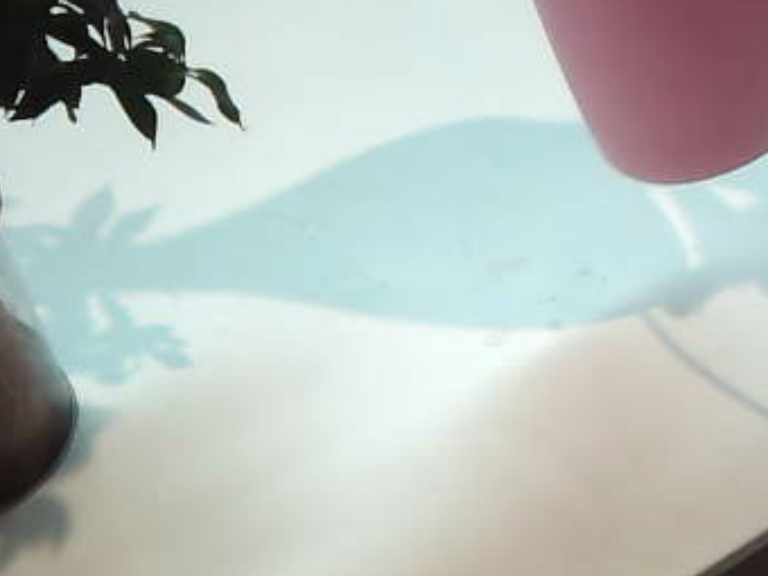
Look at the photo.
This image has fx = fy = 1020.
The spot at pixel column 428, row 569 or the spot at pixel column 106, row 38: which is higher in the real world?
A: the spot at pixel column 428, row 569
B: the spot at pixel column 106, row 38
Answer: B
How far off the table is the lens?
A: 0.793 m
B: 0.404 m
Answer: B
